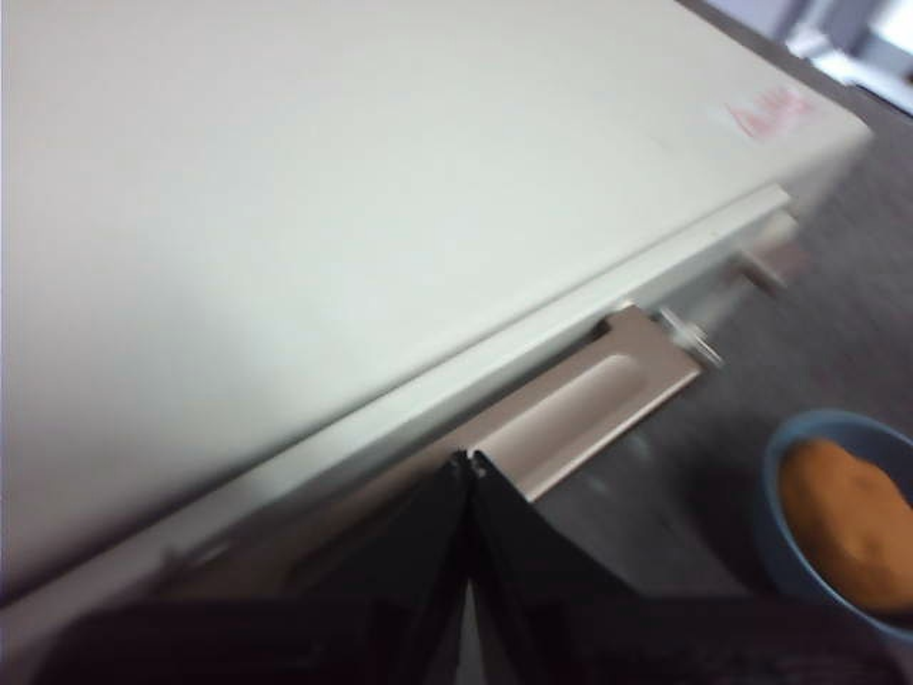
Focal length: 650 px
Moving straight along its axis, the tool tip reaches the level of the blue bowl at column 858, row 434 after 22 cm.
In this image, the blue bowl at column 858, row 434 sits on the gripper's right.
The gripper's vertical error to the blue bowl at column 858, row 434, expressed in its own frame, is 10 cm down.
